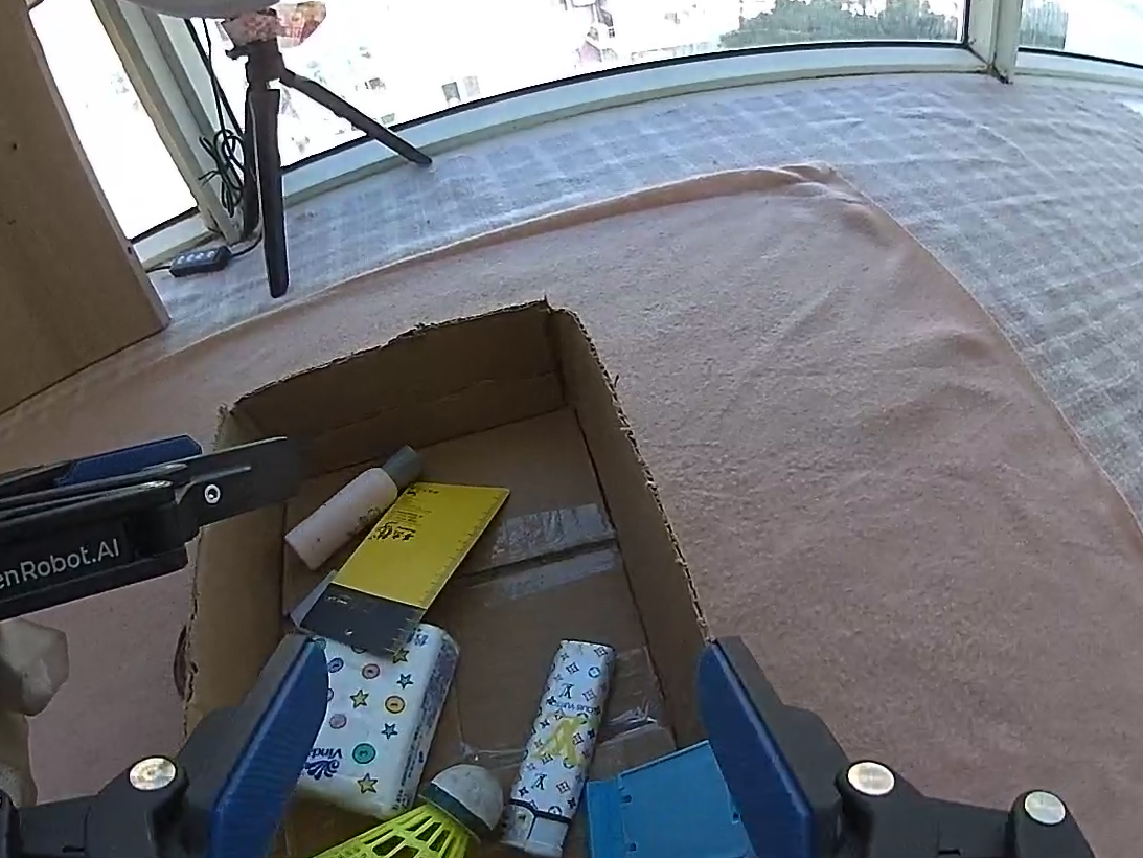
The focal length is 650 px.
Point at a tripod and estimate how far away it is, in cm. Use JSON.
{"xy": [267, 171], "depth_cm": 41.3}
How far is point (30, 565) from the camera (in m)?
0.104
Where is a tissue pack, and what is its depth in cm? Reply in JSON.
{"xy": [382, 715], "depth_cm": 21.3}
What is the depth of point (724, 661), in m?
0.102
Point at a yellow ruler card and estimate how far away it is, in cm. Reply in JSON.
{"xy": [418, 547], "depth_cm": 26.7}
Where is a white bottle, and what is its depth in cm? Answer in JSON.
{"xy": [350, 511], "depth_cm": 28.0}
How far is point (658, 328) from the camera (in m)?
0.342
